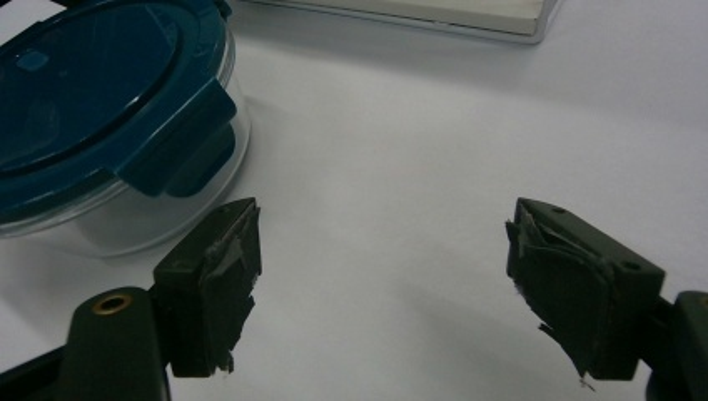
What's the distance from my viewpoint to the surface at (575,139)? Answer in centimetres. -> 17.4
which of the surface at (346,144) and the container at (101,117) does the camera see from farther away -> surface at (346,144)
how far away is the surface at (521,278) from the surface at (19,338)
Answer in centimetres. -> 22.5
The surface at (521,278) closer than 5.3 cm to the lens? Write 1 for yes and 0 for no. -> 0
